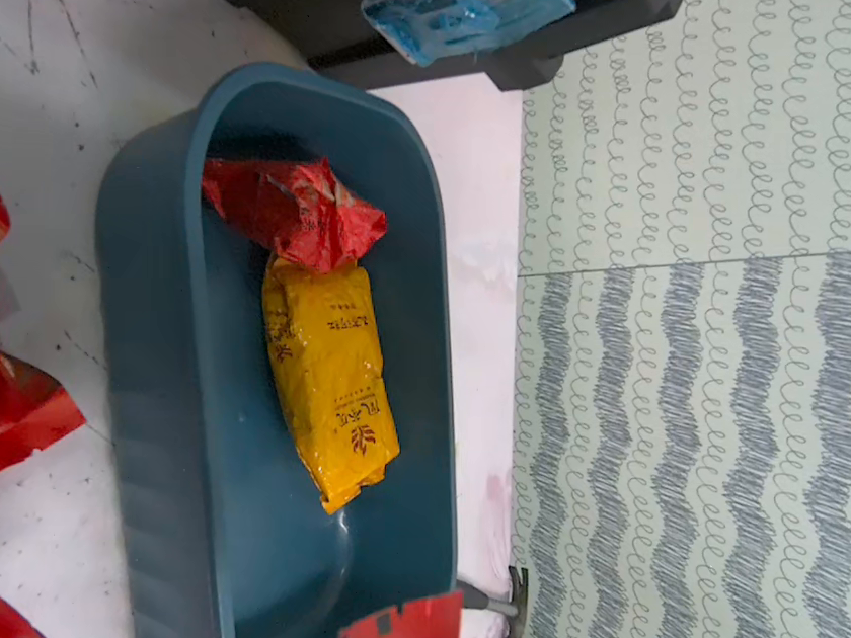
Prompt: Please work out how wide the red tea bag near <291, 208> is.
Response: Just about 3.8 cm.

